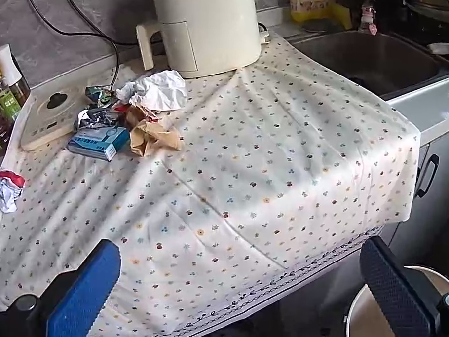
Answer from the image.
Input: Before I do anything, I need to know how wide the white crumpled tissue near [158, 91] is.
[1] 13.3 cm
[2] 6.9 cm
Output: [2]
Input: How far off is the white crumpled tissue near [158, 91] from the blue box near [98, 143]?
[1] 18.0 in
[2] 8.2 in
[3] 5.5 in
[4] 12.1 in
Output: [3]
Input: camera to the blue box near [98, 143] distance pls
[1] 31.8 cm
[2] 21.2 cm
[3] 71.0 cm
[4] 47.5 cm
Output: [4]
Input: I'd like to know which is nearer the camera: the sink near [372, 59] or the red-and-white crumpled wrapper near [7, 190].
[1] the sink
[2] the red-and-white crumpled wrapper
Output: [2]
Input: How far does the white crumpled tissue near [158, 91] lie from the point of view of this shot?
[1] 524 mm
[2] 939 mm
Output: [1]
